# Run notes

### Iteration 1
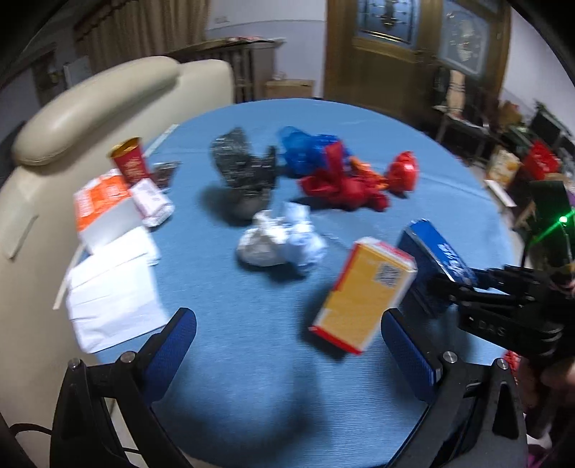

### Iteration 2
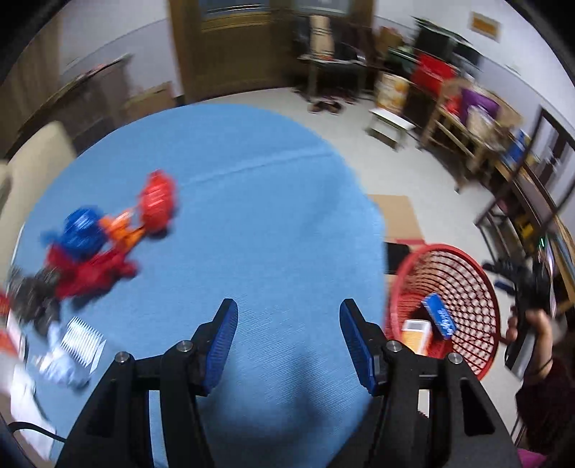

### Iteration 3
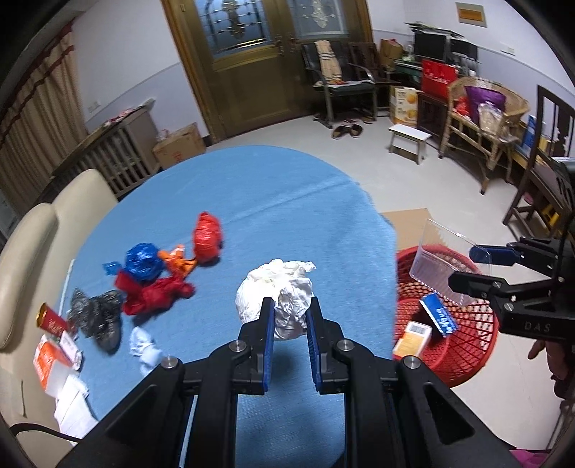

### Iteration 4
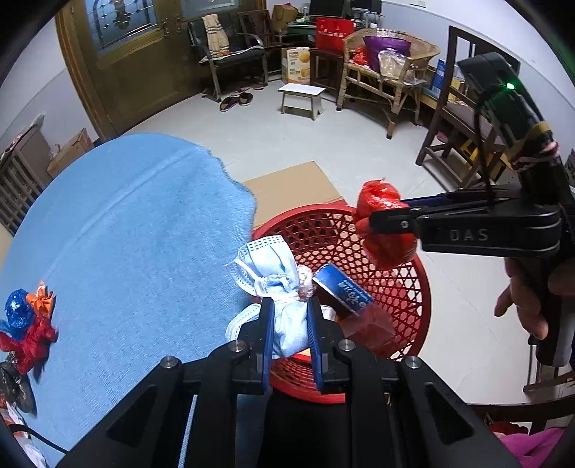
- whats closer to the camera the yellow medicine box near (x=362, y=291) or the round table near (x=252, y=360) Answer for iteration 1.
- The yellow medicine box.
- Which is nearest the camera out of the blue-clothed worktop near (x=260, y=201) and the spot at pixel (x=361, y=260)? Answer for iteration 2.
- The spot at pixel (x=361, y=260).
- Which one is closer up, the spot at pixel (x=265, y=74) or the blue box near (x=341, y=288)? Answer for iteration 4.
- The blue box near (x=341, y=288).
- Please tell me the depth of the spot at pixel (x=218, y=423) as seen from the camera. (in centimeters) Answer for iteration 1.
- ~13.6 cm.
